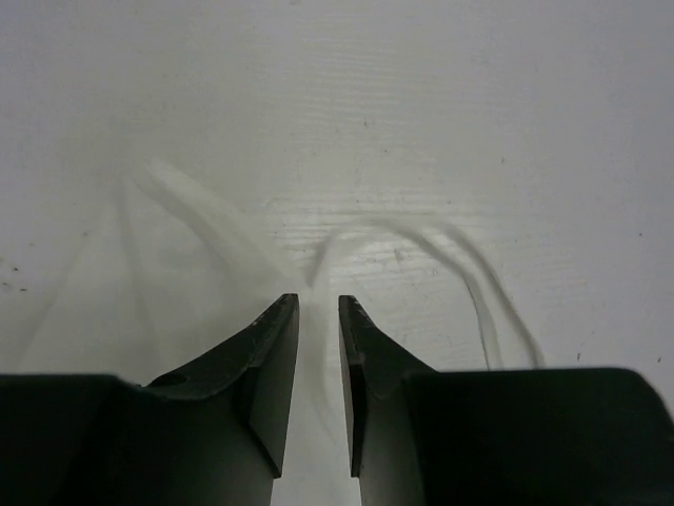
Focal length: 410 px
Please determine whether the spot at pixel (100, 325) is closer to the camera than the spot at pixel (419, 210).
Yes.
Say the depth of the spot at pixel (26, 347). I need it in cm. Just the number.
16.8
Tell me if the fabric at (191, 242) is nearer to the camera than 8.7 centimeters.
No.
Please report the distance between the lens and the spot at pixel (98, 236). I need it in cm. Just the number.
17.5
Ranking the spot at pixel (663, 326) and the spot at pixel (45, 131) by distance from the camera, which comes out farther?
spot at pixel (663, 326)
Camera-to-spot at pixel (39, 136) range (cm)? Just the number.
17.3
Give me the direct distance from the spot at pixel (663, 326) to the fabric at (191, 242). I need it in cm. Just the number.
25.8
